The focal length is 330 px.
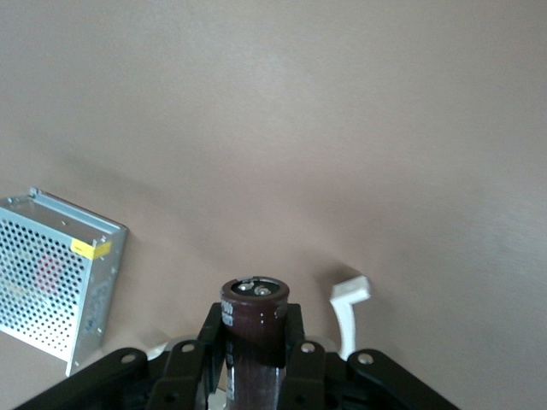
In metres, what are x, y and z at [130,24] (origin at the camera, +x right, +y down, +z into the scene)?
(-0.108, -0.136, 0.242)

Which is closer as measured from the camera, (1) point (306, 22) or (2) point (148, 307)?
(1) point (306, 22)

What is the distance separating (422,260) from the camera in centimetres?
23.6

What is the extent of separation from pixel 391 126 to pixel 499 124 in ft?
0.220

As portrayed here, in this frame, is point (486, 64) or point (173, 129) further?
point (173, 129)

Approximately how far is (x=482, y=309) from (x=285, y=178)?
0.170 metres

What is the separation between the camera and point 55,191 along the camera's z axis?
0.282 m

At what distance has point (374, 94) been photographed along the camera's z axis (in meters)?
0.221

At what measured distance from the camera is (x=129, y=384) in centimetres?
10.4

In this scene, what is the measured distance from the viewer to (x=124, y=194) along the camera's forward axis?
270 millimetres

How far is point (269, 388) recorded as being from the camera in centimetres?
14.3

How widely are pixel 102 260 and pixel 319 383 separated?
0.219m

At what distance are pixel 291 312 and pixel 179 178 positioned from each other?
154mm

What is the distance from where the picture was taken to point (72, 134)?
26.9 cm

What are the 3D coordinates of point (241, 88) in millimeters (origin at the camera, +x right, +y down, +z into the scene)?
(-25, -86, 237)

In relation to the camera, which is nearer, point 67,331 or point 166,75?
point 166,75

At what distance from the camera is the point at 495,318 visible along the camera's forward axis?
23.5 centimetres
